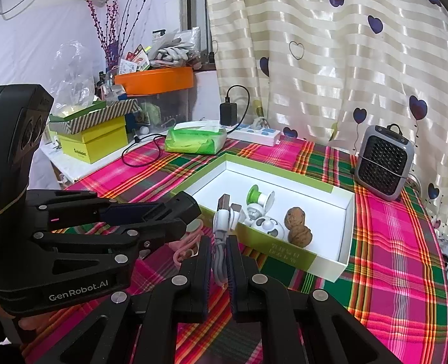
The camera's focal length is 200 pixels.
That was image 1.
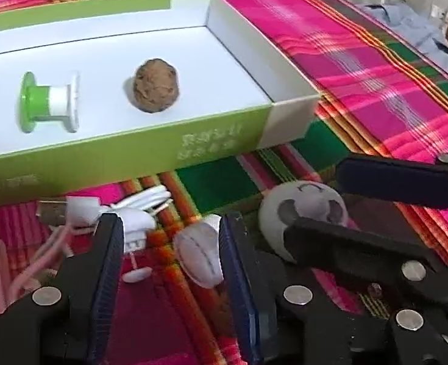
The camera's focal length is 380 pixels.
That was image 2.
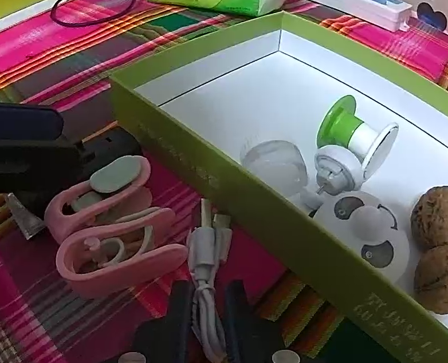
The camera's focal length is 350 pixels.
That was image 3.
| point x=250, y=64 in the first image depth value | 49.0 cm |
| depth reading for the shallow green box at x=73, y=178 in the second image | 16.5 cm |
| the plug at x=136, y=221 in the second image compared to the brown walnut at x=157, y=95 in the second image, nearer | the plug |
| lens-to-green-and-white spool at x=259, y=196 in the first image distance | 27.0 cm |
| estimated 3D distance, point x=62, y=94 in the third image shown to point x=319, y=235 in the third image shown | 19.4 cm |
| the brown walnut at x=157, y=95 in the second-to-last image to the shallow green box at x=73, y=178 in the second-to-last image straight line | 7.3 cm |
